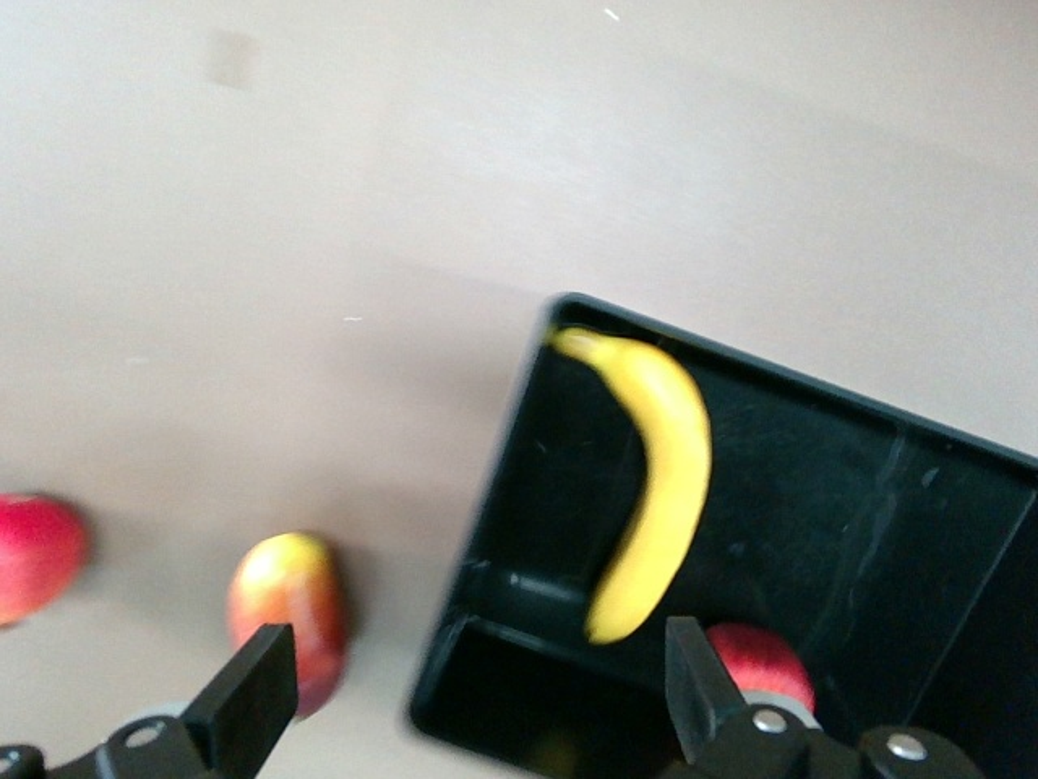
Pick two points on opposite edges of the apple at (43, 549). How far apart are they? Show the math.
True span: about 7.0 cm
Edges: (43, 497), (43, 606)
Span in pixels = 606 - 497 = 109 px
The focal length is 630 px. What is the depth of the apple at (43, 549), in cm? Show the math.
Depth = focal length * true span / span in pixels = 630 * 7.0 / 109 = 40.5 cm
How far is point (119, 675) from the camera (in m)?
0.461
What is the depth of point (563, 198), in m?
0.360
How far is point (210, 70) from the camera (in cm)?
35.8
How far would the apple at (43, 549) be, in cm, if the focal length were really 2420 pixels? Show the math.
Depth = focal length * true span / span in pixels = 2420 * 7.0 / 109 = 155.4 cm
